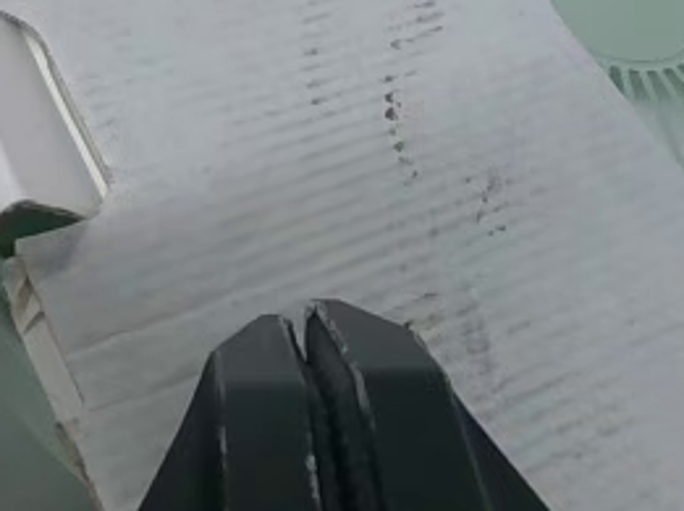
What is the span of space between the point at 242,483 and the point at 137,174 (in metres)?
0.050

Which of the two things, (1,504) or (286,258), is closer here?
(286,258)

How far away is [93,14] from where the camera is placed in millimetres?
118

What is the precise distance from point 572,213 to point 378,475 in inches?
2.42

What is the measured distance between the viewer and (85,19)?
4.63 inches

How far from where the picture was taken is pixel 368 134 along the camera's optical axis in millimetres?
120

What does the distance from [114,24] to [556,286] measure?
59 mm

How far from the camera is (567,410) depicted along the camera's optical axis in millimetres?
109

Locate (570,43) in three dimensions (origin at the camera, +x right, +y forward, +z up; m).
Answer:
(0.029, 0.136, 0.027)

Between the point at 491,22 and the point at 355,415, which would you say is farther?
the point at 491,22

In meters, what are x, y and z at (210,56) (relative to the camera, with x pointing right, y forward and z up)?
(-0.015, 0.120, 0.023)

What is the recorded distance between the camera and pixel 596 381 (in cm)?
11.2

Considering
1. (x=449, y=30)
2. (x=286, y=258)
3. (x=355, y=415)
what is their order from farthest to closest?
(x=449, y=30) > (x=286, y=258) > (x=355, y=415)

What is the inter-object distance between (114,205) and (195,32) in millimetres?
26

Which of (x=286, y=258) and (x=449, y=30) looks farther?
(x=449, y=30)

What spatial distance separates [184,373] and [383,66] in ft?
0.155

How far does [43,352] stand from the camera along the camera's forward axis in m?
0.098

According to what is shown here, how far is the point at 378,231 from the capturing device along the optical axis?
0.114 meters

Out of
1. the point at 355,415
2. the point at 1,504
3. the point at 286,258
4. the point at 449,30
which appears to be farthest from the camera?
the point at 1,504

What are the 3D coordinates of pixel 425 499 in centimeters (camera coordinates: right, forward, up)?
(0.5, 6.9, -1.6)

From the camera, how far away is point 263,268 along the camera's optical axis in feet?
0.355

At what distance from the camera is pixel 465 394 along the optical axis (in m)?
0.107

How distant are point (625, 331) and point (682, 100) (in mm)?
46
